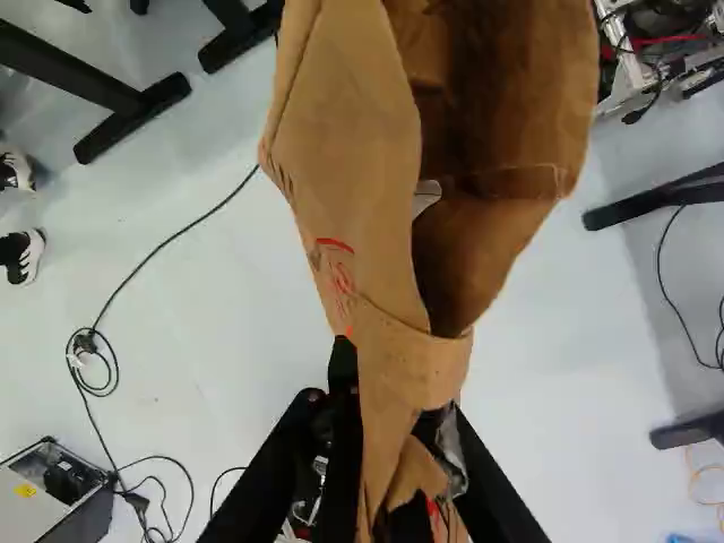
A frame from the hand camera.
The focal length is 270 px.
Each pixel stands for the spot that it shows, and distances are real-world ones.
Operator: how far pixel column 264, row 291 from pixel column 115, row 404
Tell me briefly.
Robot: Somewhere around 99.2cm.
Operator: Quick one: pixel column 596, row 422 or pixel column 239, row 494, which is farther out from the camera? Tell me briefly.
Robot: My answer is pixel column 596, row 422.
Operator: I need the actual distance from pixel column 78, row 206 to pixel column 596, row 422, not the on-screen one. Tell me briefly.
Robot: They're about 233.3cm apart.
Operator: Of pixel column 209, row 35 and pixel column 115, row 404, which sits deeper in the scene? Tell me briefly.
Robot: Pixel column 115, row 404 is the more distant one.
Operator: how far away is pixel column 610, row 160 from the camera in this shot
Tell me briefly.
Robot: About 88.2cm.
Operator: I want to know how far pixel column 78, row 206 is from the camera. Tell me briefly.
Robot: That's 115.8cm.
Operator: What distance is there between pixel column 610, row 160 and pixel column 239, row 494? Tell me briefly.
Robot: Approximately 124.6cm.
